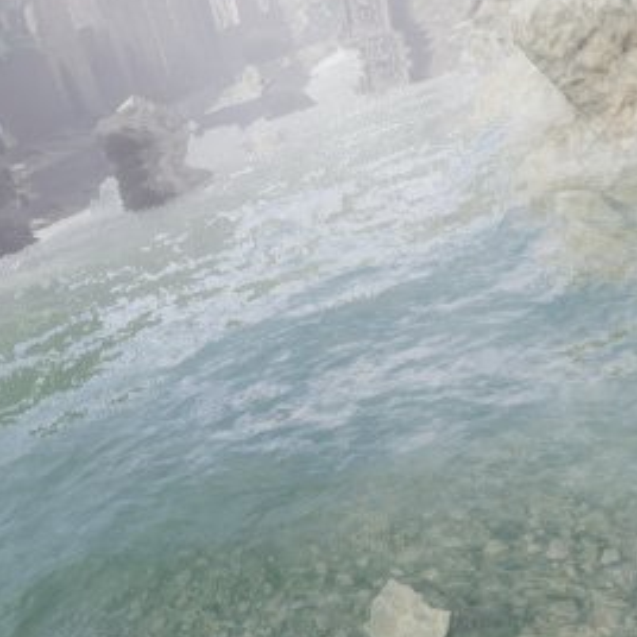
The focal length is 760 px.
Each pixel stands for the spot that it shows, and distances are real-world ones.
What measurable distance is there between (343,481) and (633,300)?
4.09 meters

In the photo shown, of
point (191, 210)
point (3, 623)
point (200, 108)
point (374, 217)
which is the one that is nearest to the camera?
point (3, 623)

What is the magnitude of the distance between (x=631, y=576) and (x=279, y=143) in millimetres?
25281

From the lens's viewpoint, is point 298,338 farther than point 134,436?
Yes

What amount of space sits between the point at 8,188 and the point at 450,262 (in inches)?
1171

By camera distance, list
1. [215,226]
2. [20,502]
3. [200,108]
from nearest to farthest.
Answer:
[20,502]
[215,226]
[200,108]

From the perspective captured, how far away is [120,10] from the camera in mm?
70162

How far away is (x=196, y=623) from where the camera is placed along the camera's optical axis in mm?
5410

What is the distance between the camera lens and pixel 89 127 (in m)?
59.3

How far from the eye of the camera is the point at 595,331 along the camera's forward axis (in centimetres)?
972

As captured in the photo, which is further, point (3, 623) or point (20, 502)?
point (20, 502)

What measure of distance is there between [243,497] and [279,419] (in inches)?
74.7

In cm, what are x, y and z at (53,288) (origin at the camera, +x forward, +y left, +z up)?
(1900, 668, 73)

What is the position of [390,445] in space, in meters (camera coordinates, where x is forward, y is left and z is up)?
(7.48, -0.68, -1.26)

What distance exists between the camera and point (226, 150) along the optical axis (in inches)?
1293

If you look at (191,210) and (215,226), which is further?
(191,210)

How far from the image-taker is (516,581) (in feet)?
16.5

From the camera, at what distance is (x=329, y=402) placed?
9.08m

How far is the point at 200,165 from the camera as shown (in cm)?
3181

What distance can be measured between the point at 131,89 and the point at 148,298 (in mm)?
57177

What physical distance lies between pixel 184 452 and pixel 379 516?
339 centimetres

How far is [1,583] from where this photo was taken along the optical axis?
683 centimetres

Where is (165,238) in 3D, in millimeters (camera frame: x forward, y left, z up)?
(21994, 4383, 2118)
